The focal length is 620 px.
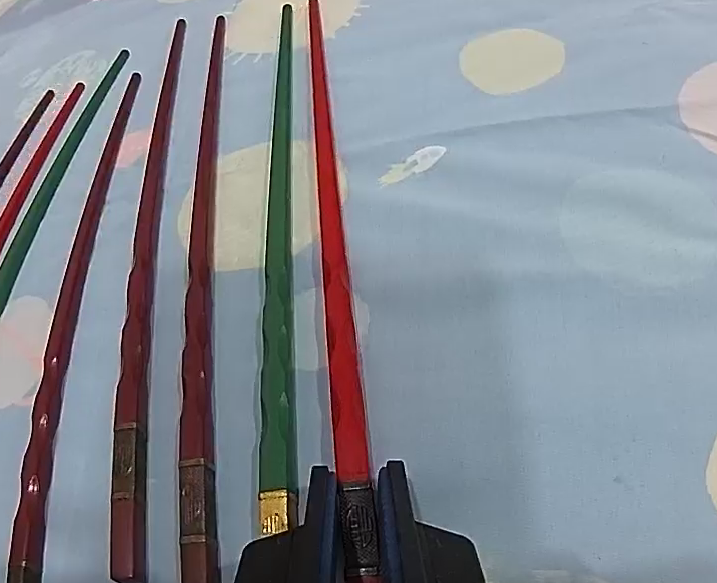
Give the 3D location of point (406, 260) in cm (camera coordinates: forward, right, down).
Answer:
(15.6, 1.2, -0.8)

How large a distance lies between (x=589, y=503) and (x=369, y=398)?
2.11 inches

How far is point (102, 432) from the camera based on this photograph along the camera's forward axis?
15.0 centimetres

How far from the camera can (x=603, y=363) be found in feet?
0.419

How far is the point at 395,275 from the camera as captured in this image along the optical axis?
154 millimetres

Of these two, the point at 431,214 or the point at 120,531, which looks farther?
the point at 431,214

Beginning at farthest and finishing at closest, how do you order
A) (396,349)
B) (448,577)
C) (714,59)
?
(714,59) > (396,349) > (448,577)

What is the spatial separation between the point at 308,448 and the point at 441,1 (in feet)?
0.567

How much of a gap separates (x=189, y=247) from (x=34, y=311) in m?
0.060

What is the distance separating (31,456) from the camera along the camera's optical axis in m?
0.150

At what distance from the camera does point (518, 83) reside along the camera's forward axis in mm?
182

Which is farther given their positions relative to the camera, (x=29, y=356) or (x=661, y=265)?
(x=29, y=356)

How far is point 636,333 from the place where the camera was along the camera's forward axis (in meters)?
0.129

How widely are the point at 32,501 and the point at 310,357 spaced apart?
0.085 m

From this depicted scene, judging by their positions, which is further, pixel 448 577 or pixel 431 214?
pixel 431 214

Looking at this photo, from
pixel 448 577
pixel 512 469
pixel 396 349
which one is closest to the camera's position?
pixel 448 577

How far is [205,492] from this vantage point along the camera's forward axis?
0.432 feet

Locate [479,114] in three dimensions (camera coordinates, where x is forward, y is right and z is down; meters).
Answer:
(0.178, 0.036, -0.053)

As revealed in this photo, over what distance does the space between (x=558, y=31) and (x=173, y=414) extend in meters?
0.171

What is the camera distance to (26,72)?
11.49 inches

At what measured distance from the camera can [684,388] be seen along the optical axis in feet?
0.392

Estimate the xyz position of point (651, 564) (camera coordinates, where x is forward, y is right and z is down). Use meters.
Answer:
(0.102, 0.057, 0.052)

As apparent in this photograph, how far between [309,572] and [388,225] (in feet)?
0.333
